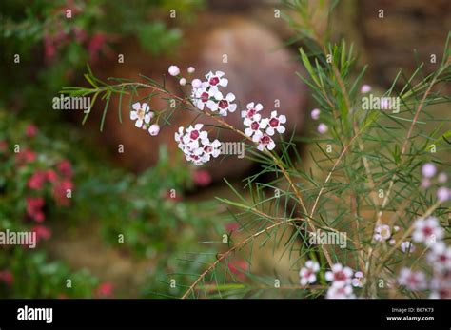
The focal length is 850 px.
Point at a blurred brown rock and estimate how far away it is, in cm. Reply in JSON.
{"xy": [207, 54], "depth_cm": 111.4}
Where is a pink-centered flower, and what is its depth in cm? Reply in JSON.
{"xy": [222, 104], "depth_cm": 52.1}
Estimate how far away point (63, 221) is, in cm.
107.1
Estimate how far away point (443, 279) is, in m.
0.473
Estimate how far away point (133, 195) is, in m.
0.988
